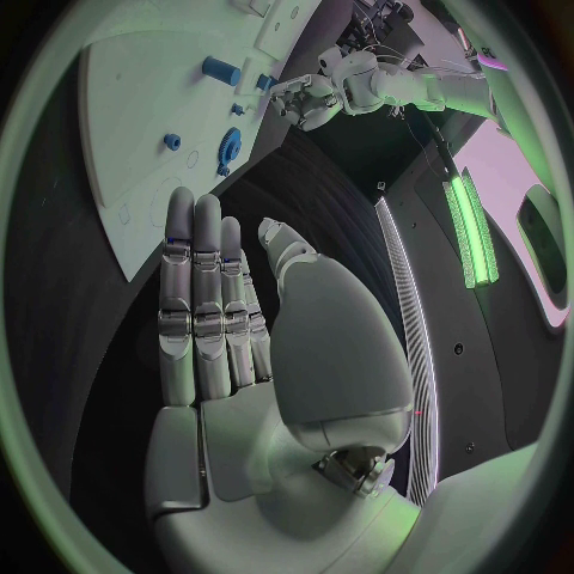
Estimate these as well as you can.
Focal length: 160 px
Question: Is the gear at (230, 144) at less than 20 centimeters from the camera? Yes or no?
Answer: no

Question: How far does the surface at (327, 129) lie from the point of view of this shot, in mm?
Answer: about 1993 millimeters

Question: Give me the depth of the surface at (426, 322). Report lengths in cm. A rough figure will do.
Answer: about 119 centimeters

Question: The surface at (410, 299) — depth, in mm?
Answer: about 1479 millimeters

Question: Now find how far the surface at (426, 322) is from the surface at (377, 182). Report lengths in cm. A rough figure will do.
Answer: about 221 centimeters

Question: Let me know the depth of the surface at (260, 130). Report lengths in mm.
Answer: about 373 millimeters

